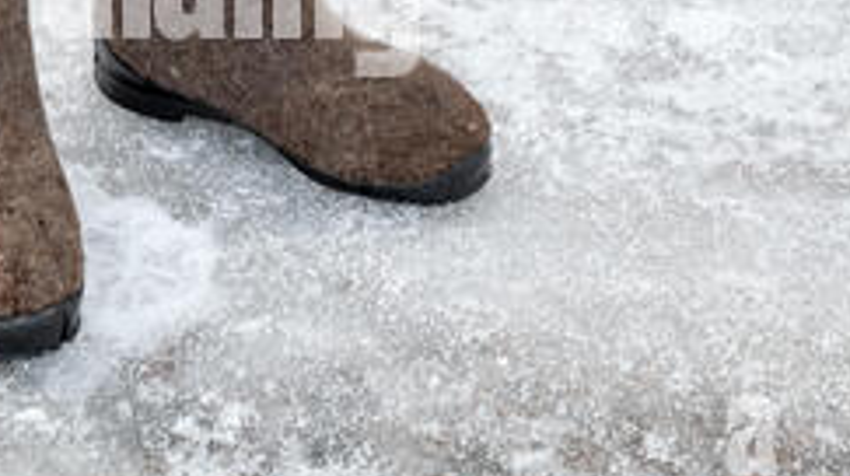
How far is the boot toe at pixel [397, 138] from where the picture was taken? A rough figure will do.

157 centimeters

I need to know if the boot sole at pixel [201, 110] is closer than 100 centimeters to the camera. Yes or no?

no

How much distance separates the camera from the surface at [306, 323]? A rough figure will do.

150 centimeters

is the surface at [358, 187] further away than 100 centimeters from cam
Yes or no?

yes

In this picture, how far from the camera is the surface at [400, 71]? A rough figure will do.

159 centimeters

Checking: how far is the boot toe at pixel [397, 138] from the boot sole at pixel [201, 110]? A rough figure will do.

14 centimeters

